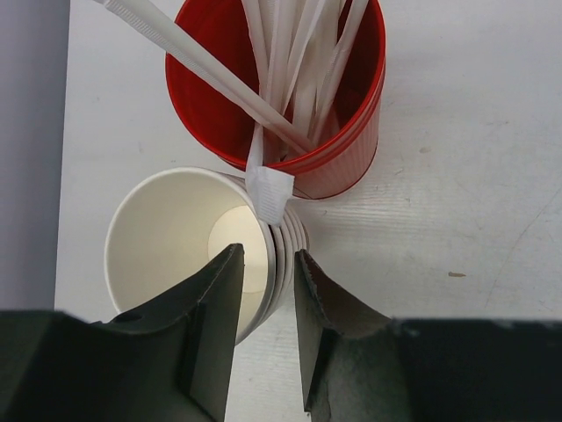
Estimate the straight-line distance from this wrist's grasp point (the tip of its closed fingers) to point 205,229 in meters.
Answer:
0.093

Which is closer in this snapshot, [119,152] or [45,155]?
[119,152]

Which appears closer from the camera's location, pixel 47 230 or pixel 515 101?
pixel 515 101

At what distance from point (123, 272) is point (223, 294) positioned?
102 millimetres

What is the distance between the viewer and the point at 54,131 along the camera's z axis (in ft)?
1.323

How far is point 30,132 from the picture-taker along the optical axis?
1.266 ft

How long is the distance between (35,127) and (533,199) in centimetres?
49.8

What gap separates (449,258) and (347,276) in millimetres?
82

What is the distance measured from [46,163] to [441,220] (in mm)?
428

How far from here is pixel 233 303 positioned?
0.118 metres

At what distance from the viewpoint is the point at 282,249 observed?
16.7cm

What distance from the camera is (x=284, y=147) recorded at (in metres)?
0.215

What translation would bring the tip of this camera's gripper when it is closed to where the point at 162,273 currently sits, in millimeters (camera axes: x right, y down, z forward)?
(-62, 17, 48)

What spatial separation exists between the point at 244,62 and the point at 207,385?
19.6 cm

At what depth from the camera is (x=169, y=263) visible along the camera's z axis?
0.204 metres

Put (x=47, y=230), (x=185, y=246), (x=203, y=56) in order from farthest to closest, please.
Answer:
(x=47, y=230), (x=185, y=246), (x=203, y=56)

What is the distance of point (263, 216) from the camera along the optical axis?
3.67 inches

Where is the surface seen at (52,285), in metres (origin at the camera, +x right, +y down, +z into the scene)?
(-0.258, 0.080, 0.388)

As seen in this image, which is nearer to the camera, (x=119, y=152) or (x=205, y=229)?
(x=205, y=229)

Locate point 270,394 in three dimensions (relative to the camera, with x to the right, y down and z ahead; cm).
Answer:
(-0.8, 15.8, 30.3)

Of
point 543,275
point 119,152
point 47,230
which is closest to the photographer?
point 543,275

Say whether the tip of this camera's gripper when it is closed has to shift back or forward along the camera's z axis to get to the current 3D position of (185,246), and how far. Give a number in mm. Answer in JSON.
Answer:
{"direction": "forward", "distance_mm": 69}

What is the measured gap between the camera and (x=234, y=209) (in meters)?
0.231

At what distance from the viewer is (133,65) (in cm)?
35.9

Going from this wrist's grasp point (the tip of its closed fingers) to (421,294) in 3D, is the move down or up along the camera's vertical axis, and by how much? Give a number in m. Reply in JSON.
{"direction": "down", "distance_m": 0.047}

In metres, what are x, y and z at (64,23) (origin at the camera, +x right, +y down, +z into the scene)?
(-0.254, -0.227, 0.404)

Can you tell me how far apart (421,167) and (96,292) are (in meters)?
0.337
